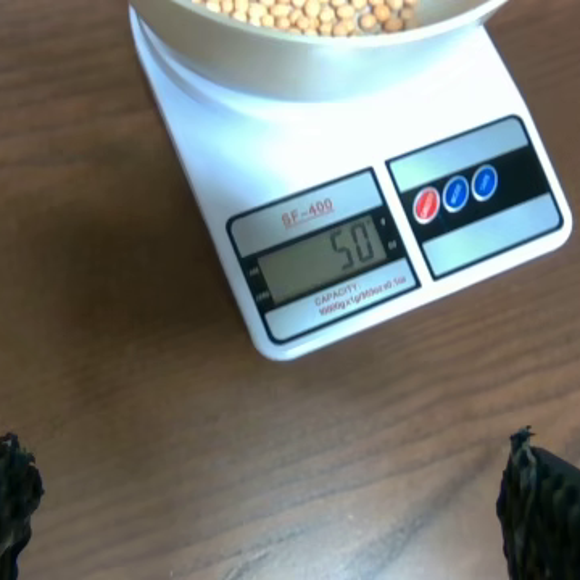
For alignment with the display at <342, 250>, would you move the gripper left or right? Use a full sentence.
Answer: To bring the tool in line with the display at <342, 250>, nudge it right.
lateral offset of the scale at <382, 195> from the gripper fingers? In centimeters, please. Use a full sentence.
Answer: To be in line with the scale at <382, 195>, the fingertips should slide 4.6 cm right.
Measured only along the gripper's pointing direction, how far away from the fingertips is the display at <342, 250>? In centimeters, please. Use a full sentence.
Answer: The fingertips would draw level with the display at <342, 250> after a forward move of 13.1 cm.
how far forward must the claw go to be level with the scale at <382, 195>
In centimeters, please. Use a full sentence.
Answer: Moving straight along its axis, the tool tip reaches the level of the scale at <382, 195> after 14.5 cm.
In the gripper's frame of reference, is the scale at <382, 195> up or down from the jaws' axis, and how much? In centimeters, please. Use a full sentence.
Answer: In the eye-in-hand camera, the up/down gap between the gripper's aim and the scale at <382, 195> is 1.1 cm up.
